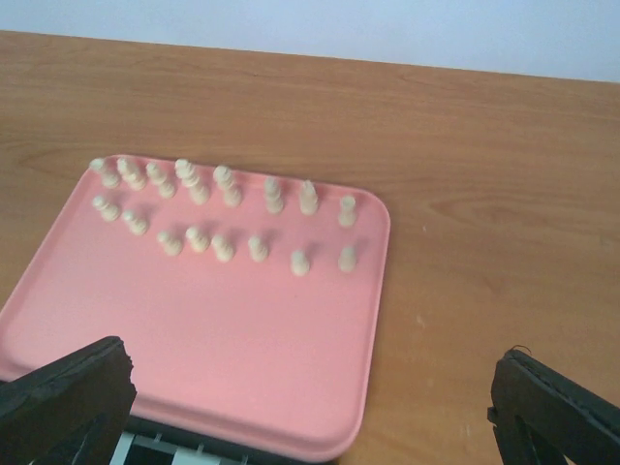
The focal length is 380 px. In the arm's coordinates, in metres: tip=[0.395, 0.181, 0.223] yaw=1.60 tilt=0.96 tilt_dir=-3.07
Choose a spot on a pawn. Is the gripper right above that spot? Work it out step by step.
Pawn: at (139, 225)
Spot straight below the gripper: (332, 418)
Error right in the image ≈ -0.175 m
Error up in the image ≈ 0.157 m
Image right, in the arm's axes = (cos(yaw), sin(yaw)) = (cos(1.60), sin(1.60)) = (-0.029, 1.000)
Image up, in the arm's axes = (-sin(yaw), cos(yaw)) = (-1.000, -0.029)
Move = error right × image right + error up × image up = -0.175 × (-0.029, 1.000) + 0.157 × (-1.000, -0.029) = (-0.152, -0.180) m
Target = tip + move = (0.395, 0.181) + (-0.152, -0.180) = (0.243, 0.001) m
Length of the move = √((-0.152)² + (-0.180)²) = 0.236 m
Lined up (within 0.02 m)? 0.236 ≥ 0.02, so no
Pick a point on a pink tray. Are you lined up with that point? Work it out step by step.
Pink tray: at (250, 353)
Spot straight below the gripper: (332, 418)
Error right in the image ≈ -0.065 m
Error up in the image ≈ 0.046 m
Image right, in the arm's axes = (cos(yaw), sin(yaw)) = (cos(1.60), sin(1.60)) = (-0.029, 1.000)
Image up, in the arm's axes = (-sin(yaw), cos(yaw)) = (-1.000, -0.029)
Move = error right × image right + error up × image up = -0.065 × (-0.029, 1.000) + 0.046 × (-1.000, -0.029) = (-0.044, -0.066) m
Target = tip + move = (0.395, 0.181) + (-0.044, -0.066) = (0.351, 0.115) m
Length of the move = √((-0.044)² + (-0.066)²) = 0.079 m
Lined up (within 0.02 m)? 0.079 ≥ 0.02, so no
